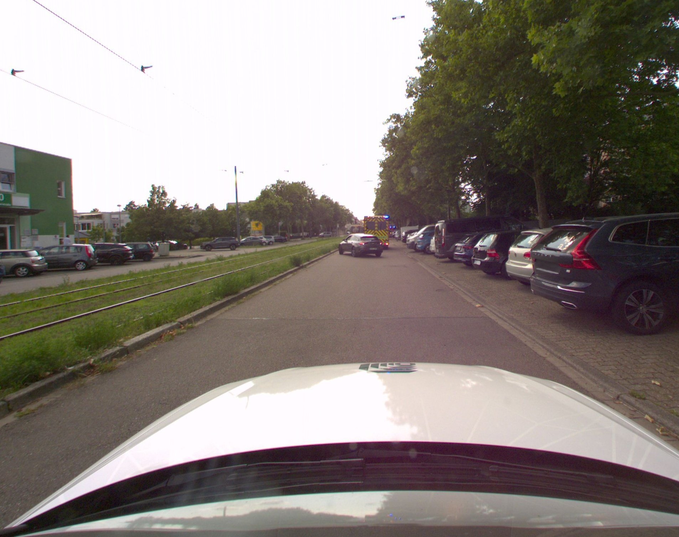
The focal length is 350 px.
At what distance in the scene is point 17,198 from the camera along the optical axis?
3121 centimetres

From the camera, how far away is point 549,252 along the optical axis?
16.6 ft

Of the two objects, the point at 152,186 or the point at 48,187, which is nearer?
the point at 48,187

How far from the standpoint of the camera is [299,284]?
35.1ft

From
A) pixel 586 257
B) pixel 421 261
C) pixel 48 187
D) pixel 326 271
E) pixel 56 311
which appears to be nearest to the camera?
pixel 586 257

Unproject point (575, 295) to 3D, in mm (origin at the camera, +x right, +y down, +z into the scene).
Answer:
(3372, 397, 4592)

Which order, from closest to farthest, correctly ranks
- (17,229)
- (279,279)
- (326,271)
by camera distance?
(279,279) → (326,271) → (17,229)

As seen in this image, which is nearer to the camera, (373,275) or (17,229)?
(373,275)

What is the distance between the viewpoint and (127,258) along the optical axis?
25.7 metres

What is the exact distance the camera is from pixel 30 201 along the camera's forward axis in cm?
3237

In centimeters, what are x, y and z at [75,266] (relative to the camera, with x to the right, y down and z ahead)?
(-1517, -27, 2240)

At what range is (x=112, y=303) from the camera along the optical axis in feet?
29.5

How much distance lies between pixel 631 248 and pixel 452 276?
6.86 m

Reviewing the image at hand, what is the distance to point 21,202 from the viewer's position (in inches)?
1243

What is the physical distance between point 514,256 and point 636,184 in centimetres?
2174

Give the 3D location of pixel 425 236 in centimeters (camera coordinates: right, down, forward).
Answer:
(577, -210, 2219)

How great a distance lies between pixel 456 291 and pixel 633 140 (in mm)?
15526

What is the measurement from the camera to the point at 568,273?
4.68m

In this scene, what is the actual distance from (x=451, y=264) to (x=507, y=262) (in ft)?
22.6

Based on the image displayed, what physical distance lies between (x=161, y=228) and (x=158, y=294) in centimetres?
3804

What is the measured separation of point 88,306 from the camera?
8700 millimetres

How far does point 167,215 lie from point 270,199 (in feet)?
60.6
